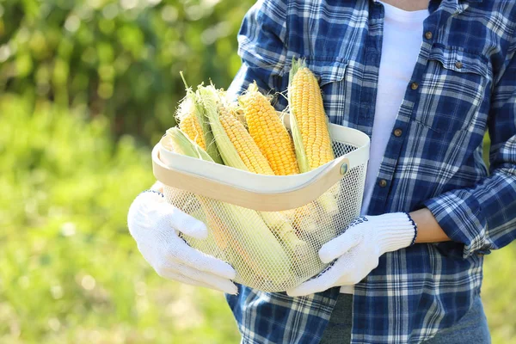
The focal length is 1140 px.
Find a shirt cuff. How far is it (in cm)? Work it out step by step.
Position in the image: (461, 219)
Endpoints: (441, 194), (487, 253)
Apparent size = √((487 − 441)² + (253 − 194)²) = 75 px
True size ≈ 9.9 cm
Depth = focal length × true size / apparent size = 1140 × 9.9 / 75 = 150.5 cm
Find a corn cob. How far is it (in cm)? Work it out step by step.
Position in the image: (254, 163)
Endpoints: (204, 88), (304, 258)
Apparent size = √((304 − 204)² + (258 − 88)²) = 197 px
True size ≈ 24.6 cm
Depth = focal length × true size / apparent size = 1140 × 24.6 / 197 = 142.4 cm
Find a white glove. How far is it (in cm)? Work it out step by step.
Position in the image: (359, 250)
Endpoints: (290, 295), (410, 218)
Apparent size = √((410 − 290)² + (295 − 218)²) = 143 px
True size ≈ 18.1 cm
Depth = focal length × true size / apparent size = 1140 × 18.1 / 143 = 144.3 cm
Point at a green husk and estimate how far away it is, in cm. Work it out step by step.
Position in the image: (242, 224)
Endpoints: (170, 129), (284, 280)
Apparent size = √((284 − 170)² + (280 − 129)²) = 189 px
True size ≈ 23.0 cm
Depth = focal length × true size / apparent size = 1140 × 23.0 / 189 = 138.7 cm
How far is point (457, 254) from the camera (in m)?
1.571
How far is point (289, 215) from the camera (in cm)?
138.0
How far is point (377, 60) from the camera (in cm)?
154.2
